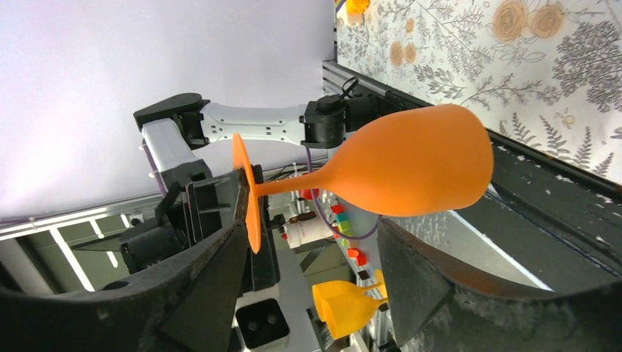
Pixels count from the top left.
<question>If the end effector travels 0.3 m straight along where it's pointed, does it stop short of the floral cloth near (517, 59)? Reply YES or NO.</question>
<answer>NO</answer>
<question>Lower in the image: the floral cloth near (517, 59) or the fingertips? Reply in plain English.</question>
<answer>The fingertips are lower in the image.</answer>
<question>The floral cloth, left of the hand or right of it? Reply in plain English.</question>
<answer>Right, that's it.</answer>
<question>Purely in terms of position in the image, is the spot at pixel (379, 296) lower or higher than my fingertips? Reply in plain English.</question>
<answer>The spot at pixel (379, 296) is lower in the image.</answer>
